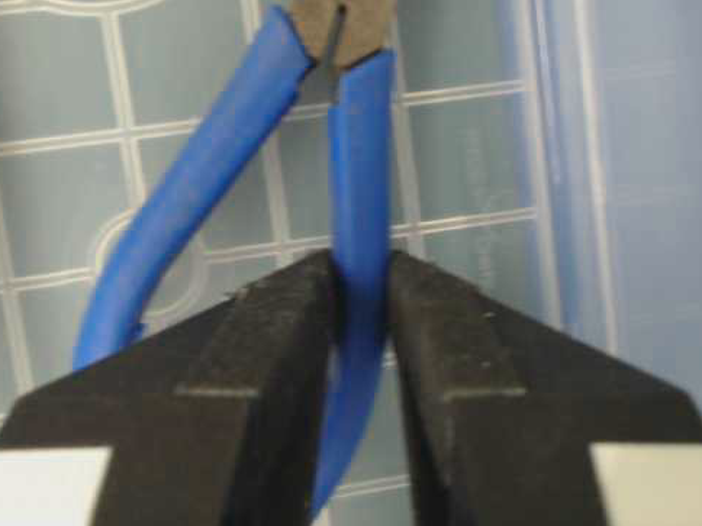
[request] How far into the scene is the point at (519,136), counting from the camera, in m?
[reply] ~0.18 m
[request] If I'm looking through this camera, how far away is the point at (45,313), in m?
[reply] ~0.18 m
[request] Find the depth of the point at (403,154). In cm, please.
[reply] ~18 cm
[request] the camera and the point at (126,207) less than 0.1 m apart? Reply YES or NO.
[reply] NO
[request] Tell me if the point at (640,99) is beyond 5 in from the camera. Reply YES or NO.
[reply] YES
